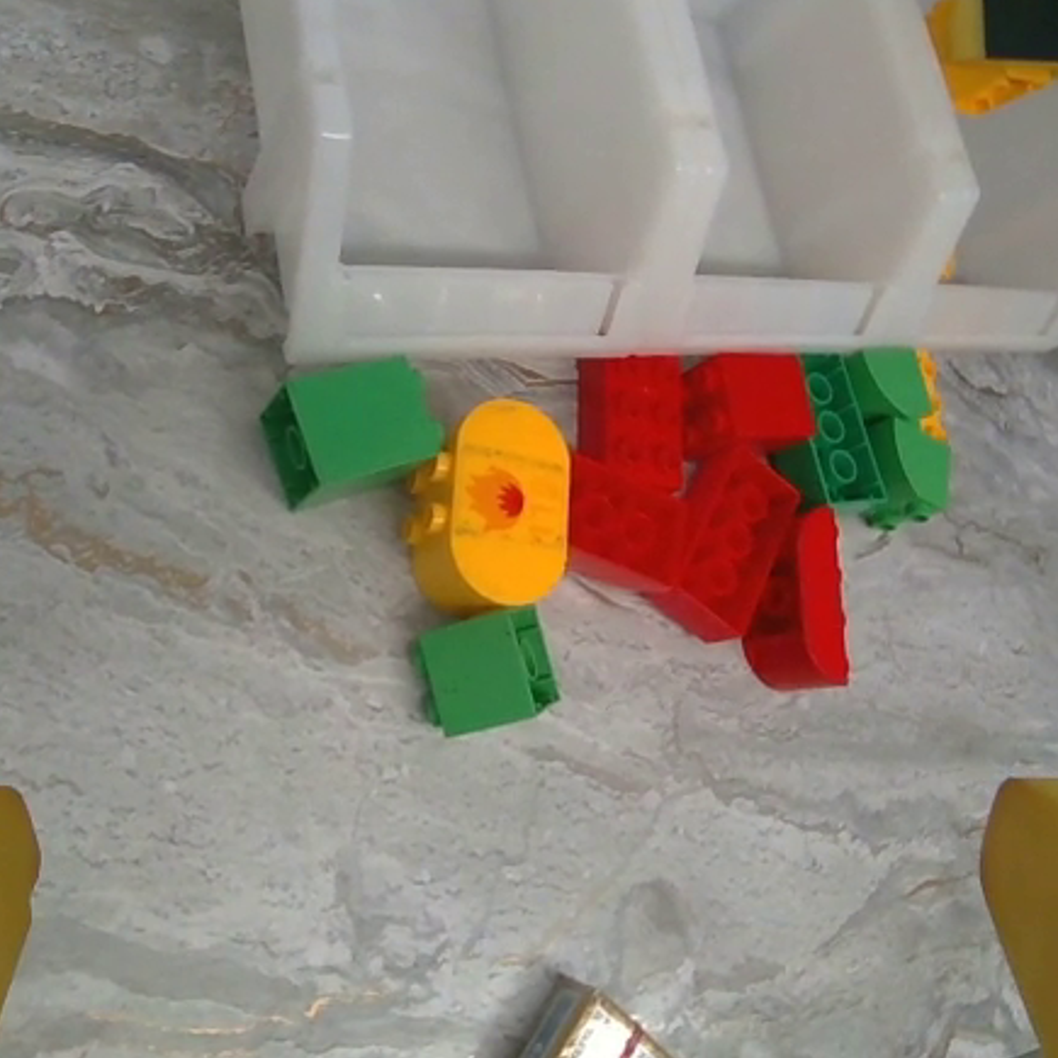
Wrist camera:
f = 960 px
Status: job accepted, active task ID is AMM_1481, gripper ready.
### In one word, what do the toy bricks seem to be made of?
Plastic

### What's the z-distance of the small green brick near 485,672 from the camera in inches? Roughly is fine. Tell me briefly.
Somewhere near 11 inches.

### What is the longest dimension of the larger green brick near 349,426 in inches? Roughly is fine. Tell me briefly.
Probably 2 inches.

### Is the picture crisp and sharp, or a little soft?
A little soft

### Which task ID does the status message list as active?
AMM_1481

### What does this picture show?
Red, green and yellow toy building bricks lie on a grey marbled surface beside a white divided bin, with the gripper's yellow fingers at the edges.

